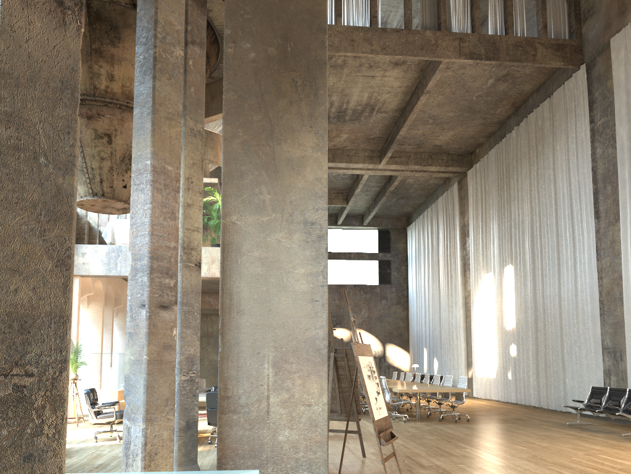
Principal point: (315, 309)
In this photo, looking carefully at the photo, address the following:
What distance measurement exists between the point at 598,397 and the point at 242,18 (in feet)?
33.2

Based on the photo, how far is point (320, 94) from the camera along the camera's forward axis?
5732mm

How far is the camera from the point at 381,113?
17.6 meters

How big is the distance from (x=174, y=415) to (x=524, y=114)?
52.3 feet

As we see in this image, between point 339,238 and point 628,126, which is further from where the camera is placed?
point 339,238

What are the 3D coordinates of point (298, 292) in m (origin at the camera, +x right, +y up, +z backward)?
(-0.17, 0.18, -5.50)

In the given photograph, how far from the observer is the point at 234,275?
5455 mm

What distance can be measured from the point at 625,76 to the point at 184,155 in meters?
10.4

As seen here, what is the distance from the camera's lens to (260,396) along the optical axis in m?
5.37

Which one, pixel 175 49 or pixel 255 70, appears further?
pixel 255 70

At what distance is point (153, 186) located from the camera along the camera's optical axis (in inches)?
185

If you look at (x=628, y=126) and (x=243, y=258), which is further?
(x=628, y=126)

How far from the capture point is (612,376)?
12.5m

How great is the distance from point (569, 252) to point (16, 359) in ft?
47.1

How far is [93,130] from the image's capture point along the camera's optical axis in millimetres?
7491

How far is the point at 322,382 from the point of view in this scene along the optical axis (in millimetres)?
5440

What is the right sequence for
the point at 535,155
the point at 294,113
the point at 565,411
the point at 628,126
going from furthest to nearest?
1. the point at 535,155
2. the point at 565,411
3. the point at 628,126
4. the point at 294,113

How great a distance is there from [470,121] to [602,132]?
5880 millimetres

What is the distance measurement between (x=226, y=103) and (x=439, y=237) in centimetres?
1976

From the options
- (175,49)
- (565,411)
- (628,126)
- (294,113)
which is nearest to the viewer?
(175,49)

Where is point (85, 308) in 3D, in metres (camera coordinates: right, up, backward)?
(-6.07, 0.05, -14.29)

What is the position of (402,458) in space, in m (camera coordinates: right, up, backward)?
(1.22, -2.07, -7.59)

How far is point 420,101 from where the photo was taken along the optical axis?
1560 centimetres
